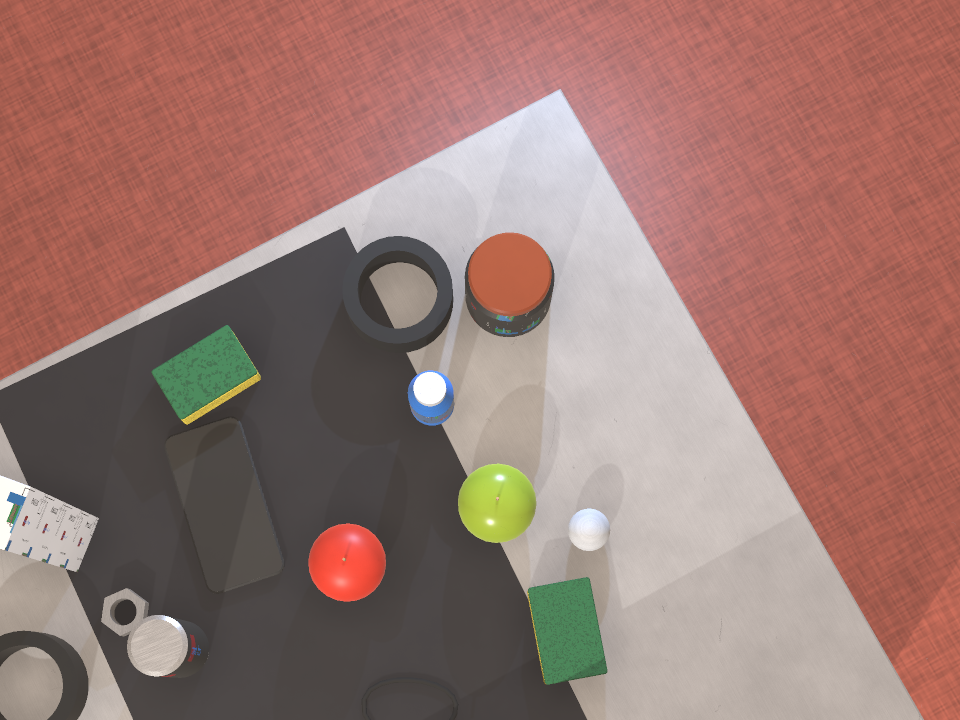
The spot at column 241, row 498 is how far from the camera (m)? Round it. The depth of the spot at column 241, row 498 is 1.7 metres.
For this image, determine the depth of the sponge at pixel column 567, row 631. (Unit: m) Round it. From where the picture was taken, the sponge at pixel column 567, row 631 is about 1.7 metres away.
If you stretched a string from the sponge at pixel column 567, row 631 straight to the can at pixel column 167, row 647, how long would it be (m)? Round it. The sponge at pixel column 567, row 631 and the can at pixel column 167, row 647 are 0.4 metres apart.
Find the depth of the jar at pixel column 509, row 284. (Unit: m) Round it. The picture puts the jar at pixel column 509, row 284 at a depth of 1.7 metres.
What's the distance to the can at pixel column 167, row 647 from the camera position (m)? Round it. In this image, the depth of the can at pixel column 167, row 647 is roughly 1.6 metres.
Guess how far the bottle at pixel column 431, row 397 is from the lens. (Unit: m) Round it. The depth of the bottle at pixel column 431, row 397 is 1.6 metres.
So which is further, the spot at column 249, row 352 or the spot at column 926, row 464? In this photo, of the spot at column 249, row 352 and the spot at column 926, row 464, the more distant one is the spot at column 926, row 464.
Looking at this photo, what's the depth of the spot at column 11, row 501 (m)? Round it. Relative to the camera, the spot at column 11, row 501 sits at a depth of 1.4 metres.
